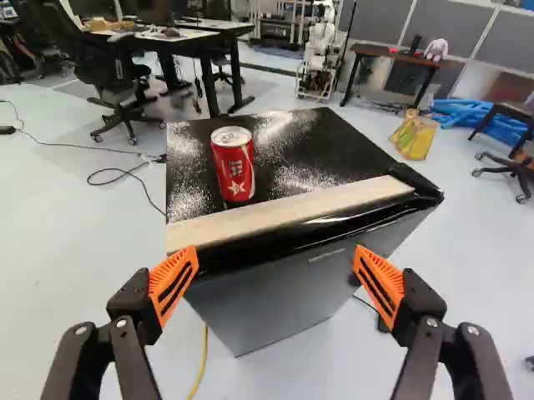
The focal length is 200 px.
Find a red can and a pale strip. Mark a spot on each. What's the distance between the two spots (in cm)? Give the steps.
Red can: pixel (234, 164), depth ~ 28.2 cm
Pale strip: pixel (292, 213), depth ~ 31.6 cm
Offset across the image ~ 11.1 cm
Depth offset = 31.6 - 28.2 = 3.4 cm
Total distance = sqrt(offset across the image**2 + depth offset**2) = sqrt(11.1**2 + 3.4**2) = 11.6 cm
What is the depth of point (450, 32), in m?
2.269
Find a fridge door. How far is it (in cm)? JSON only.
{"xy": [275, 292], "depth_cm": 39.6}
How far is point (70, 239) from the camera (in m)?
1.137
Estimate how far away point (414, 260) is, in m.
1.188
